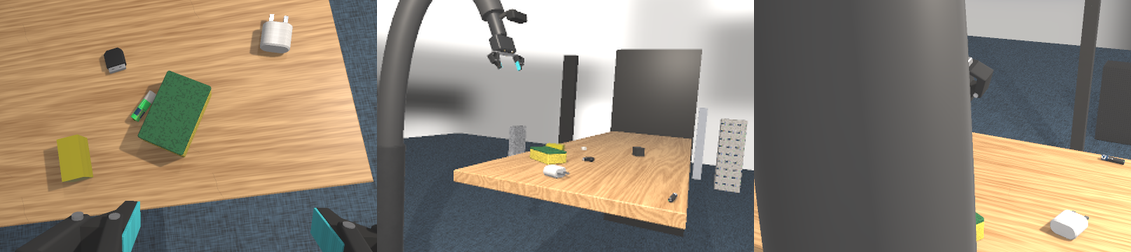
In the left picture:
> Needed: the hand-frame displacement taking the fingertips to the battery. No need to be exact. Answer in a sentence.
Move 0.10 m left, 0.01 m up and 0.30 m forward.
> To get my fingers lined up with the sponge seen at (176,114), which way and how far do I move sideways? No need to be exact. Answer in a sentence.
I'd say 0.05 m left.
> Please find the distance between the plug seen at (115,60) and the gripper's fingertips. No need to be exact. Answer in a sentence.
Distance is 0.37 m.
> how far left-right is the charger seen at (276,36) relative to the hand
No need to be exact. Tell me briefly.
For the charger seen at (276,36): 0.10 m right.
> Give the along-axis distance from the fingertip plane to the sponge seen at (176,114). No need to be exact. Tell me briefly.
About 0.27 m.
> need to line the fingers up with the block seen at (74,159), which way, left or right? Tell me briefly.
Left, judging by the image.
> How far forward, along the gripper's axis, is the charger seen at (276,36) from the tips of the jaws? No need to be exact. Tell me briefly.
Still 0.32 m.
